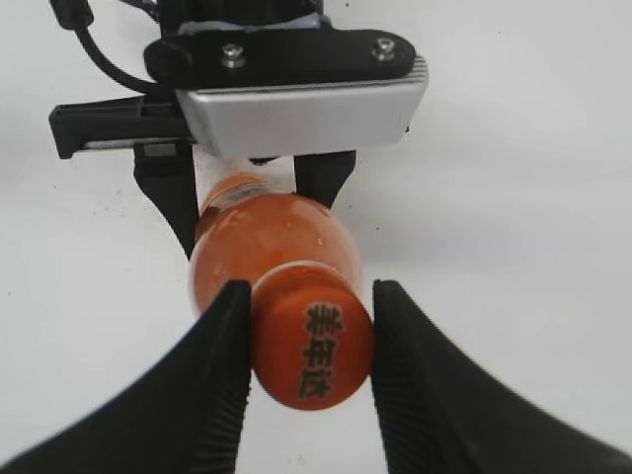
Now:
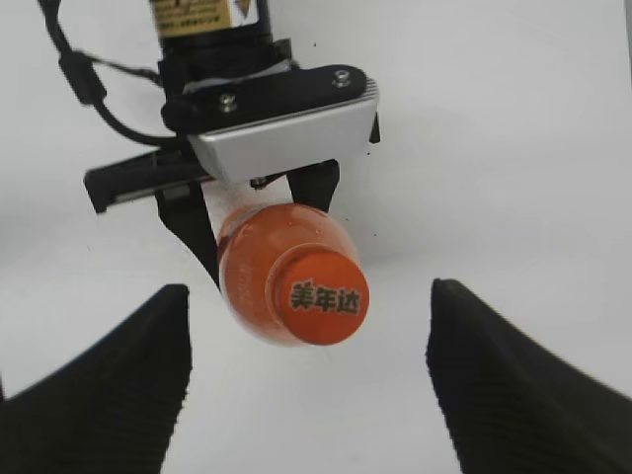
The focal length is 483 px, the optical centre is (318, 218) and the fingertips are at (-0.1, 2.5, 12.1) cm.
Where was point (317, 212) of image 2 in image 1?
[321, 211]
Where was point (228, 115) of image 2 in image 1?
[231, 71]
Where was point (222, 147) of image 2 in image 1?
[216, 112]
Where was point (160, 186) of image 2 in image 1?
[142, 139]
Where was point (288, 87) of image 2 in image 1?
[313, 49]
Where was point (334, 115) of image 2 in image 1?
[367, 94]
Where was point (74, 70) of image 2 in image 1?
out of view
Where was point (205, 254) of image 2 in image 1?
[182, 228]
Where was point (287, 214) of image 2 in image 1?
[286, 209]
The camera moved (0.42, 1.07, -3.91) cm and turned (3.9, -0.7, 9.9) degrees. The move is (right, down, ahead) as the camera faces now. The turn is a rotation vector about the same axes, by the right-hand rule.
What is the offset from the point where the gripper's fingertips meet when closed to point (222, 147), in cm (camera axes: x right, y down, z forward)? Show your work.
Match in image 1: (216, 112)
Lens distortion: small
With the camera's turn undone = (216, 112) rotated by (-3.9, 0.7, -9.9) degrees = (210, 164)
Shift in y = 164 - 147 = 17 px
Pixels from centre = 164 - 218 = -54 px
Depth = (focal length · move down - pixels from centre · move ahead) / shift = (483 · 1.07 - (-54) · (-3.91)) / 17 = (516.81 - 211.14) / 17 = 305.67 / 17 = 18.0 cm
Right of the camera = (x - centre x) · depth / focal length = (222 - 318) · 18.0 / 483 = -3.6 cm
Down from the camera = (y - centre y) · depth / focal length = (147 - 218) · 18.0 / 483 = -2.6 cm
From the fingertips = (right, down, depth) - fingertips = (-3.6, -2.6, 18.0) - (-0.1, 2.5, 12.1) = (-3.5, -5.1, 5.9) cm
Between the fingers? no
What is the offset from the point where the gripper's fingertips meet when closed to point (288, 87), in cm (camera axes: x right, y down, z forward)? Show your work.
Match in image 1: (313, 49)
Lens distortion: small
With the camera's turn undone = (313, 49) rotated by (-3.9, 0.7, -9.9) degrees = (293, 88)
Shift in x = 293 - 288 = 5 px, too small to triangulate
Depth by eye ≈ 18.0 cm
Right of the camera = (x - centre x) · depth / focal length = (288 - 318) · 18.0 / 483 = -1.1 cm
Down from the camera = (y - centre y) · depth / focal length = (87 - 218) · 18.0 / 483 = -4.9 cm
From the fingertips = (right, down, depth) - fingertips = (-1.1, -4.9, 18.0) - (-0.1, 2.5, 12.1) = (-1.0, -7.4, 5.9) cm
Between the fingers? no
